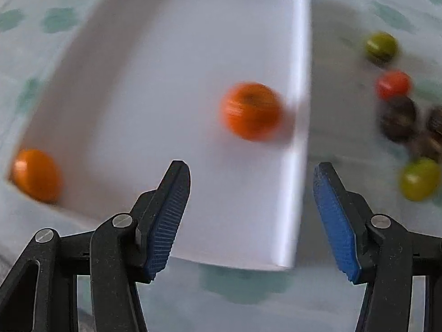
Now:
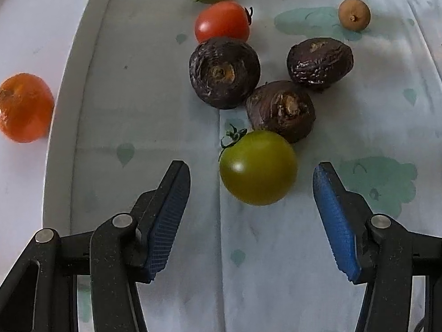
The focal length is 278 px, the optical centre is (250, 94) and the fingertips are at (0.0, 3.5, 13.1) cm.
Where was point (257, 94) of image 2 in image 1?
[417, 136]
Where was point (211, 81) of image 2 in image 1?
[397, 124]
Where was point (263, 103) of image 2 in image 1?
[421, 143]
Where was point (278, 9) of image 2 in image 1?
[415, 79]
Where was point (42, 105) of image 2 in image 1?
[280, 115]
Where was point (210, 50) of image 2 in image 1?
[398, 104]
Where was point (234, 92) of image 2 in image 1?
[406, 133]
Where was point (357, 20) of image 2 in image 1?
out of view
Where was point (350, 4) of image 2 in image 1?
out of view
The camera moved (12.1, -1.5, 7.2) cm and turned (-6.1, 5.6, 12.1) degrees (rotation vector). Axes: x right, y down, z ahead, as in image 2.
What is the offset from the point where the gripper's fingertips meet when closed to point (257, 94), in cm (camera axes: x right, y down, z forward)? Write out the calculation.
Same point in image 1: (417, 136)
Lens distortion: too large to triangulate
Estimated depth ≈ 14.7 cm
Right of the camera = (x - centre x) * depth / focal length = (257 - 250) * 14.7 / 278 = 0.4 cm
Down from the camera = (y - centre y) * depth / focal length = (94 - 94) * 14.7 / 278 = 0.0 cm
From the fingertips = (right, down, depth) - fingertips = (0.4, 0.0, 14.7) - (0.0, 3.5, 13.1) = (0.4, -3.5, 1.6) cm
Between the fingers? no
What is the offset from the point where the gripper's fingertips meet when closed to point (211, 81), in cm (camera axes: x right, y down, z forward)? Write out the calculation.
Same point in image 1: (397, 124)
Lens distortion: too large to triangulate
Estimated depth ≈ 14.6 cm
Right of the camera = (x - centre x) * depth / focal length = (211 - 250) * 14.6 / 278 = -2.0 cm
Down from the camera = (y - centre y) * depth / focal length = (81 - 94) * 14.6 / 278 = -0.7 cm
From the fingertips = (right, down, depth) - fingertips = (-2.0, -0.7, 14.6) - (0.0, 3.5, 13.1) = (-2.0, -4.2, 1.5) cm
Between the fingers? no
